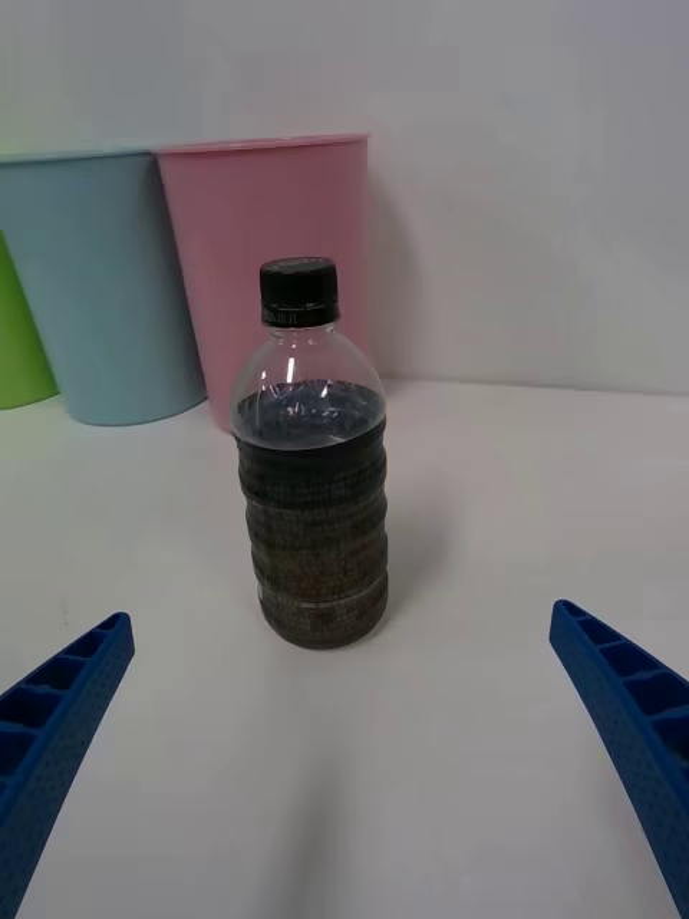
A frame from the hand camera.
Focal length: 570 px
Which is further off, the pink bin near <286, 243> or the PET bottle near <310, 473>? The pink bin
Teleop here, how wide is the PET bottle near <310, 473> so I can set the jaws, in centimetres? Roughly 6.4 cm
